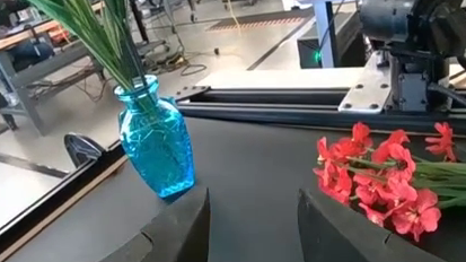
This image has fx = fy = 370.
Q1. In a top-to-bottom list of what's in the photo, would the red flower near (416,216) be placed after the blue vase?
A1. yes

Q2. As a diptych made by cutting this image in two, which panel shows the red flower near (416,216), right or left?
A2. right

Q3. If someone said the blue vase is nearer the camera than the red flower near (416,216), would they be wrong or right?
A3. wrong

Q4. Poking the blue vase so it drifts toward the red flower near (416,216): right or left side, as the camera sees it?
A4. left

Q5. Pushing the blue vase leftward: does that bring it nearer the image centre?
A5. no

